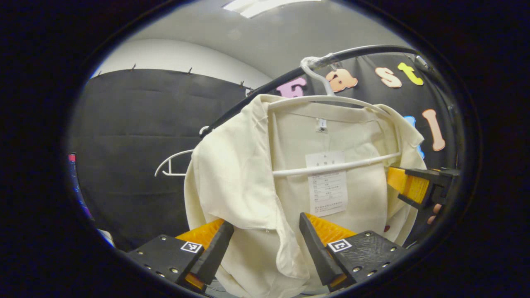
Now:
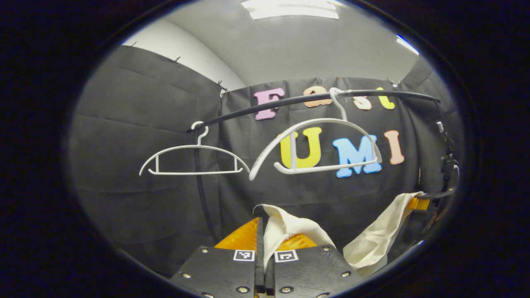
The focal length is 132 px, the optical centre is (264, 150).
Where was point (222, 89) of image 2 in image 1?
[246, 89]
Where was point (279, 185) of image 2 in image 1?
hidden
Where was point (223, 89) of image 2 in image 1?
[248, 89]
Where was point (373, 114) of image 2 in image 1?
[405, 92]
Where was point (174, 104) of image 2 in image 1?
[198, 112]
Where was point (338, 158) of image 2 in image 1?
hidden
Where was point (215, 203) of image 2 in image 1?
hidden
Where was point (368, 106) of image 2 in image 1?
[398, 83]
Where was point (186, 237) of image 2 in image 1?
hidden
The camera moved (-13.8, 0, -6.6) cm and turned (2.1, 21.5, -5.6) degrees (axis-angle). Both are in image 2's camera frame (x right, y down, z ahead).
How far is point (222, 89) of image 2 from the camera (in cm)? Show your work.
In image 1: (246, 89)
Lens distortion: too large to triangulate
Depth ≈ 139.2 cm
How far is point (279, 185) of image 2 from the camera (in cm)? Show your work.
In image 1: hidden, so can't triangulate
Depth ≈ 84.7 cm
